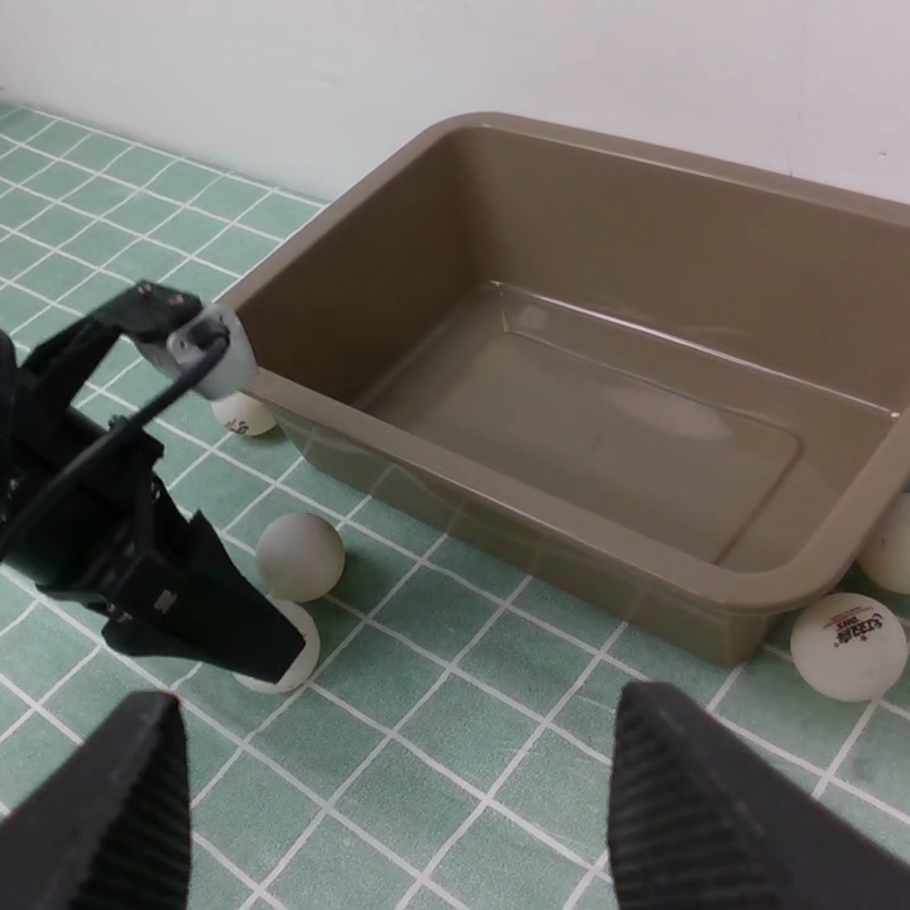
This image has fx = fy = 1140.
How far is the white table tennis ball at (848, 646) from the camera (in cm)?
41.6
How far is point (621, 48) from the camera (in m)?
0.541
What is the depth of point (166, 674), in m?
0.512
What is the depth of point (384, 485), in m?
0.534
